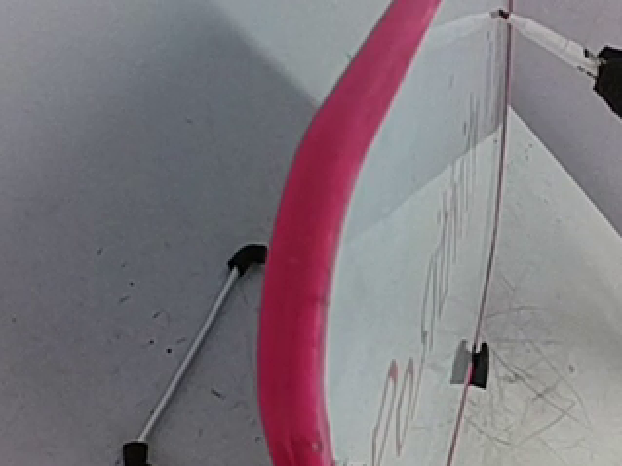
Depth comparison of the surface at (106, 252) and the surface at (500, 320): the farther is the surface at (500, 320).
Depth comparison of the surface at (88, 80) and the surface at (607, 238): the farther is the surface at (607, 238).
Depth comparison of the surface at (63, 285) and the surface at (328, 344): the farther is the surface at (63, 285).
